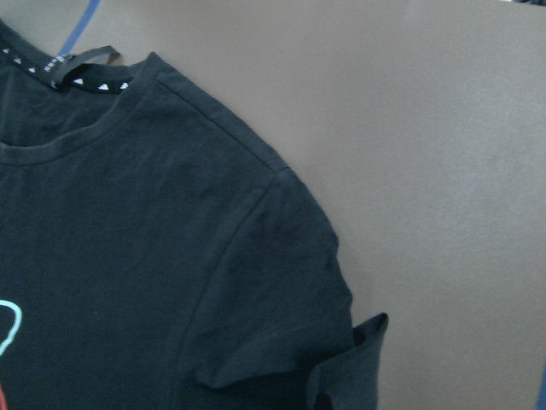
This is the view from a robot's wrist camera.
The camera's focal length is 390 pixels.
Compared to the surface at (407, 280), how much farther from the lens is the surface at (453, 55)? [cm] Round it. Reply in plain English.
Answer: The surface at (453, 55) sits 4 centimeters further back.
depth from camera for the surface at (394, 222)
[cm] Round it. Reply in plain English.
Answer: Maybe 24 centimeters.
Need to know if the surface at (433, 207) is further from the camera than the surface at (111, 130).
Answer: No.
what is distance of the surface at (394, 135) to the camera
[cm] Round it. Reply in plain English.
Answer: Estimated at 26 centimeters.
